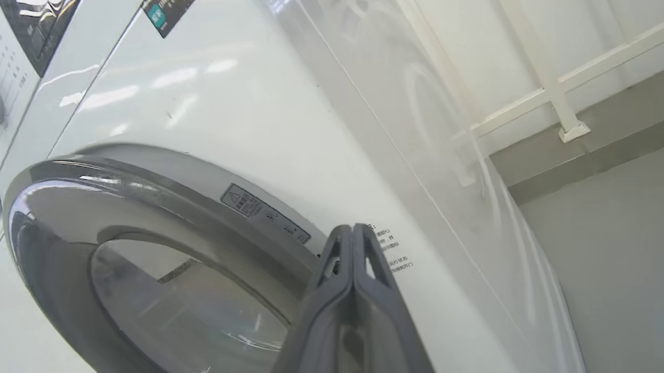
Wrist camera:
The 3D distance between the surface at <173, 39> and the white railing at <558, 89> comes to 882 mm.
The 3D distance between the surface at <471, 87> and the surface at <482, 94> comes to 34 mm.
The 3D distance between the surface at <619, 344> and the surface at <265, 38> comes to 645 mm.
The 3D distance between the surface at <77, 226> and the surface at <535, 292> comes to 480 mm.
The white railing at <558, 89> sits 793 mm from the camera.
